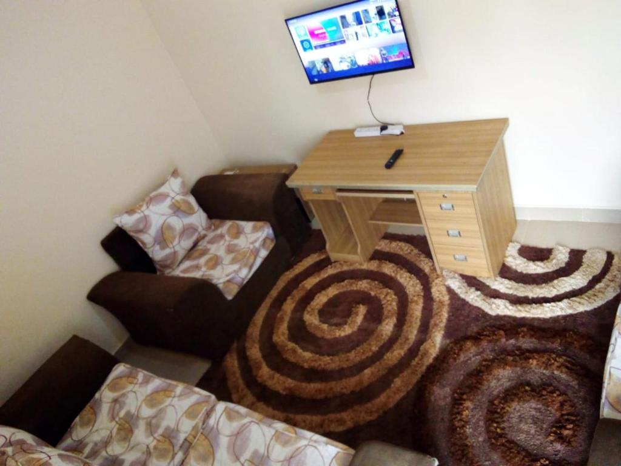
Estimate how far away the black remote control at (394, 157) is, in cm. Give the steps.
Edge pixels: (401, 148), (386, 169)
Actual size across the view: about 13.7 cm
Size in pixels = sqrt((401 - 386)^2 + (169 - 148)^2) = 26 px
Focal length: about 450 px
Distance = focal length * actual size / size in pixels = 450 * 13.7 / 26 = 237.1 cm
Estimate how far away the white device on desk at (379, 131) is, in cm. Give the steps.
Edge pixels: (353, 132), (404, 129)
Actual size across the view: about 29.9 cm
Size in pixels = sqrt((404 - 353)^2 + (132 - 129)^2) = 51 px
Distance = focal length * actual size / size in pixels = 450 * 29.9 / 51 = 263.8 cm
